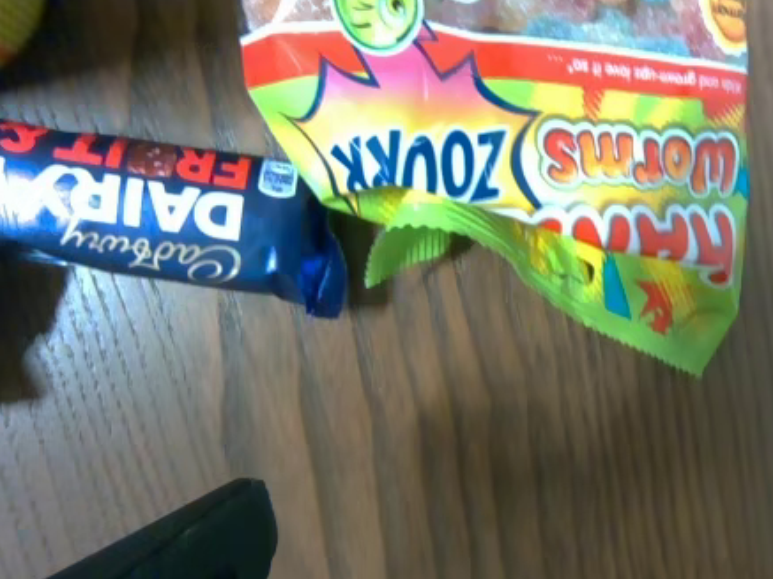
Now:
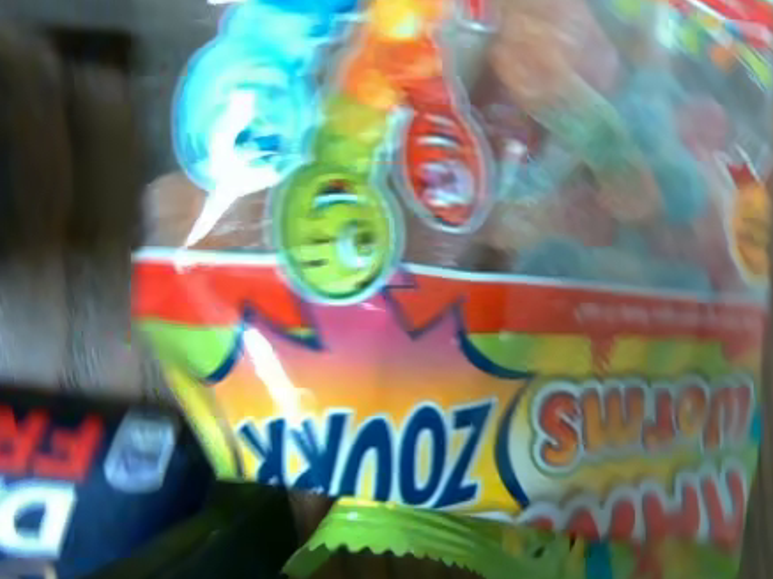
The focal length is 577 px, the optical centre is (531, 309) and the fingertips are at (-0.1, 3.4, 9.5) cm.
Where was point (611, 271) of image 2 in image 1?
[595, 37]
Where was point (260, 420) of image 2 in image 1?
[344, 141]
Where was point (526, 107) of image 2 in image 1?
out of view
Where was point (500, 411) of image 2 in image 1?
[512, 137]
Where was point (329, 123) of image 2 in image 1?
out of view
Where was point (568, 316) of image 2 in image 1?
[562, 69]
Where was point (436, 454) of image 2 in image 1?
[466, 163]
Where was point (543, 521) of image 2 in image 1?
[554, 222]
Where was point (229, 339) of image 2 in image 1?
[314, 84]
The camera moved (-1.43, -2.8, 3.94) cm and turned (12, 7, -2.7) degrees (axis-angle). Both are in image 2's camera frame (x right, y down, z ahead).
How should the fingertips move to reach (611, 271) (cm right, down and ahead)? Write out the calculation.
Same point in image 1: (595, 37)
Lens distortion: small
With the camera's turn undone = (595, 37) rotated by (-12, -7, 2.7) degrees = (531, 176)
Parallax in y = 176 - 271 = -95 px
Pixels from centre = 176 - 309 = -133 px
Depth = (focal length * move down - pixels from centre * move ahead) / parallax = (577 * (-2.8) - (-133) * 3.94) / (-95) = (-1615.6 - (-524.02)) / (-95) = -1091.58 / (-95) = 11.5 cm
Right of the camera = (x - centre x) * depth / focal length = (611 - 531) * 11.5 / 577 = 1.6 cm
Down from the camera = (y - centre y) * depth / focal length = (271 - 309) * 11.5 / 577 = -0.8 cm
From the fingertips = (right, down, depth) - fingertips = (1.6, -0.8, 11.5) - (-0.1, 3.4, 9.5) = (1.7, -4.2, 2.0) cm
Between the fingers? no
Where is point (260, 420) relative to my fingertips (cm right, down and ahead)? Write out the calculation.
Same point in image 1: (344, 141)
Lens distortion: small
With the camera's turn undone = (344, 141) rotated by (-12, -7, 2.7) degrees = (277, 251)
Parallax in y = 251 - 420 = -169 px
Pixels from centre = 251 - 309 = -58 px
Depth = (focal length * move down - pixels from centre * move ahead) / parallax = (577 * (-2.8) - (-58) * 3.94) / (-169) = (-1615.6 - (-228.52)) / (-169) = -1387.08 / (-169) = 8.2 cm
Right of the camera = (x - centre x) * depth / focal length = (260 - 531) * 8.2 / 577 = -3.9 cm
Down from the camera = (y - centre y) * depth / focal length = (420 - 309) * 8.2 / 577 = 1.6 cm
From the fingertips = (right, down, depth) - fingertips = (-3.9, 1.6, 8.2) - (-0.1, 3.4, 9.5) = (-3.8, -1.8, -1.3) cm
Between the fingers? no
